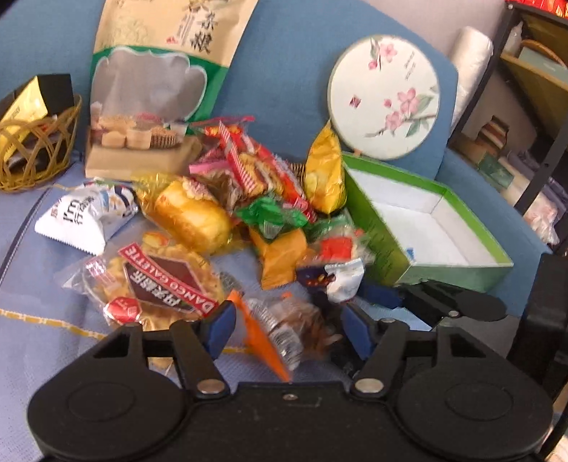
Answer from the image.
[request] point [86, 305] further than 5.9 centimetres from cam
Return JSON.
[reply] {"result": true}
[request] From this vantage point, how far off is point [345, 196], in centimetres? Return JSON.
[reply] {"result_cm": 28.6}
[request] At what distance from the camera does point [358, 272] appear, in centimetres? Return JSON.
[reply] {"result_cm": 21.6}
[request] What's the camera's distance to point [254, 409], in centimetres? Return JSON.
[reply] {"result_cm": 5.1}
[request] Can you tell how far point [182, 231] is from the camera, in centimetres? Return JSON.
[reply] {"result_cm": 20.5}
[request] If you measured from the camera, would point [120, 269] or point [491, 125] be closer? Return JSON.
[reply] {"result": "point [120, 269]"}
